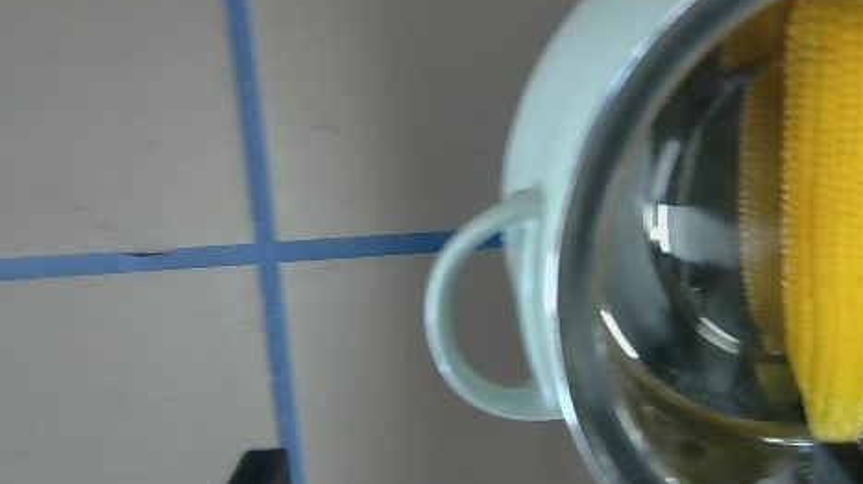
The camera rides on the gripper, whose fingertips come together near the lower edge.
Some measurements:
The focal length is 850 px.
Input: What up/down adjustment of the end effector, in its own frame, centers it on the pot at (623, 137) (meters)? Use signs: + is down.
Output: -0.054
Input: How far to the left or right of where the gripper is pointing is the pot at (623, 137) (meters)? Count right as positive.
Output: +0.029
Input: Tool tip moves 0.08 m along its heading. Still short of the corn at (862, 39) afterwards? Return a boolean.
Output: True
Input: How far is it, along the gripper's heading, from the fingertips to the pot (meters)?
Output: 0.090
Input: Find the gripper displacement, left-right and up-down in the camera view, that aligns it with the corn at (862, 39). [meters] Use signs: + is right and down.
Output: (+0.116, -0.083)
